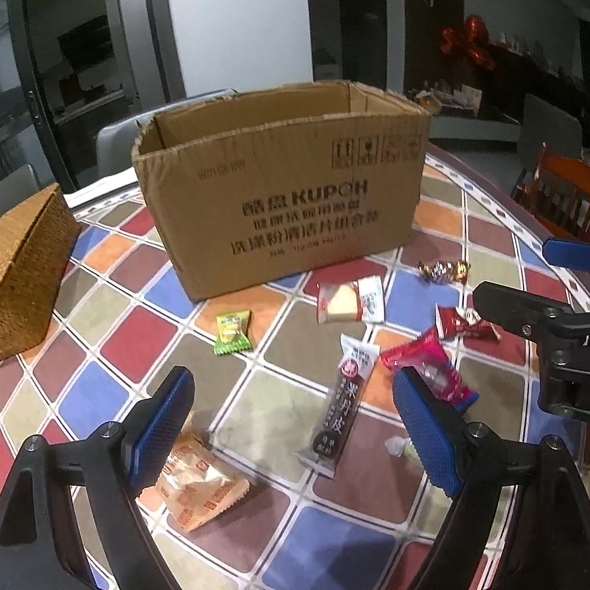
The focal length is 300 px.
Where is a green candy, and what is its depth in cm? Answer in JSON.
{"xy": [231, 332], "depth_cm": 23.0}
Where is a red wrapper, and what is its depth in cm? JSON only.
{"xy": [465, 322], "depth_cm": 21.3}
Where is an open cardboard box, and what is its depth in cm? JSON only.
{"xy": [287, 194], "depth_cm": 21.1}
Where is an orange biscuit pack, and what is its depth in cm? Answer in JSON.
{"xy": [200, 484], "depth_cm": 13.9}
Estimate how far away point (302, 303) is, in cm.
26.2
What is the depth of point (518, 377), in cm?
19.0
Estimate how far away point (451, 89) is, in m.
1.872
